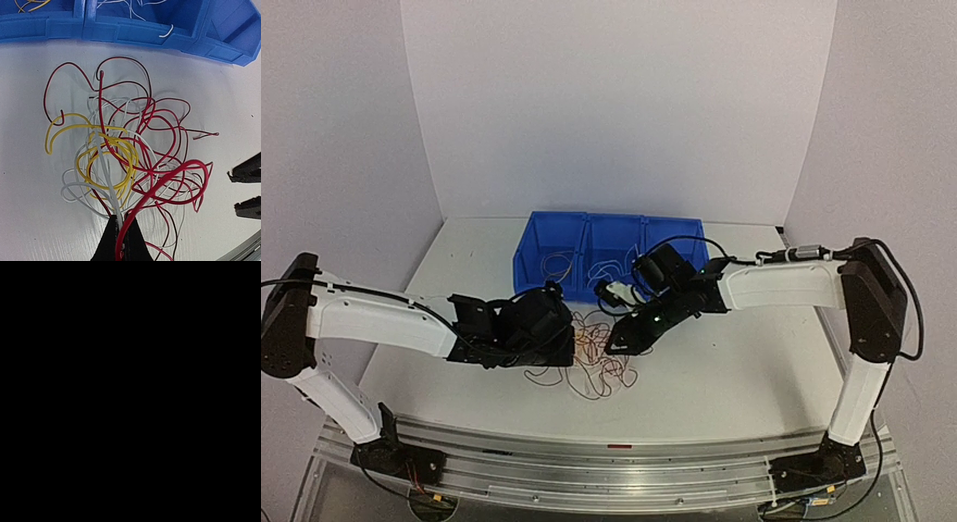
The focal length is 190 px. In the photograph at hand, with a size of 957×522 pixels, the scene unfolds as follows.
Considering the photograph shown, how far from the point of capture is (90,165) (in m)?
0.180

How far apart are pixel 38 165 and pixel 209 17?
277 millimetres

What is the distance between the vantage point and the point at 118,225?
84 mm

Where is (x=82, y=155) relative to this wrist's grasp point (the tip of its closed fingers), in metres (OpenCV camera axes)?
(-0.046, -0.024, 0.098)

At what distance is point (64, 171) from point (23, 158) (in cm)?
4.7

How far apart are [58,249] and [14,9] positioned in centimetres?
33.2

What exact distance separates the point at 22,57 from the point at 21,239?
217 millimetres

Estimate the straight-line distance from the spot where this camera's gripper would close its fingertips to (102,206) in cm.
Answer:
10.2

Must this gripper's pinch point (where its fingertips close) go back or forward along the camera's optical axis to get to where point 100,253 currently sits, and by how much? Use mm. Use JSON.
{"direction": "back", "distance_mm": 35}

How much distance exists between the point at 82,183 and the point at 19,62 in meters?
0.168

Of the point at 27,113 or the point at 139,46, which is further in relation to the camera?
the point at 139,46

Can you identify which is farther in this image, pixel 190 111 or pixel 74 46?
pixel 190 111

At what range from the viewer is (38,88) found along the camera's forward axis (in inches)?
7.67

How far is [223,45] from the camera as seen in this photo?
24.6 cm

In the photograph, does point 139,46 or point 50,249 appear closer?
point 50,249

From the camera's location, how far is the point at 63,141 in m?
0.191

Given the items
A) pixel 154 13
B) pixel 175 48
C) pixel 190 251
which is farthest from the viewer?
pixel 154 13

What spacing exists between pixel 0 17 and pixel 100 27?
118mm

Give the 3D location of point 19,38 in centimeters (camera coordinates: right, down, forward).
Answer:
(-13.1, -11.0, 17.5)

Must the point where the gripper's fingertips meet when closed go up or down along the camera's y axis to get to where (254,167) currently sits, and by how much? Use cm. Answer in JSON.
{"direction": "up", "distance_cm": 2.1}

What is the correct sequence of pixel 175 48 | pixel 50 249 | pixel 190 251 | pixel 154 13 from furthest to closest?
1. pixel 154 13
2. pixel 175 48
3. pixel 190 251
4. pixel 50 249

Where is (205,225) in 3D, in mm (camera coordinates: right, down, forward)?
(107, 133, 223)

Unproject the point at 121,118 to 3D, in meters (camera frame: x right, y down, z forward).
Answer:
(-0.011, -0.014, 0.219)

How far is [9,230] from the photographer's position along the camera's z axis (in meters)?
0.147

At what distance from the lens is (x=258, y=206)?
3.89 inches

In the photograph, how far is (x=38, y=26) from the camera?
16.6cm

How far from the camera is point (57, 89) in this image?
0.202 metres
